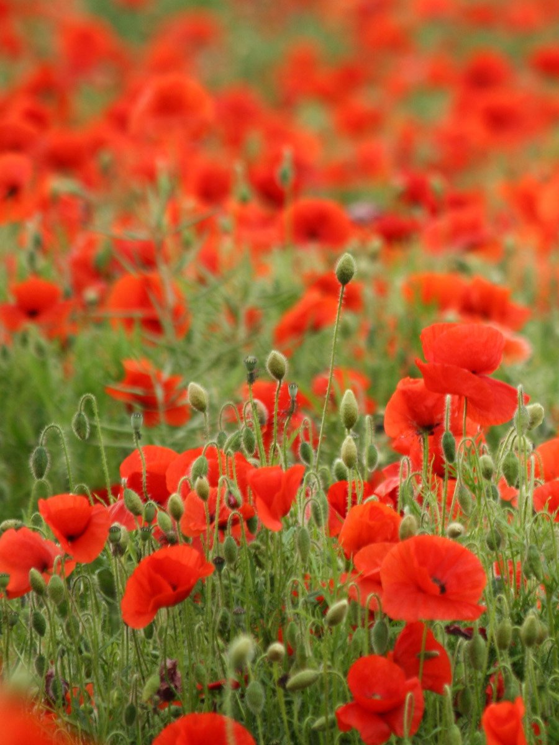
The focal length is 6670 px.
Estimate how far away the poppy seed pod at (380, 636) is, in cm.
496.3
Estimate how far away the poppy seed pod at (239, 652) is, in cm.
488.4
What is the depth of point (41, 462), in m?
5.117
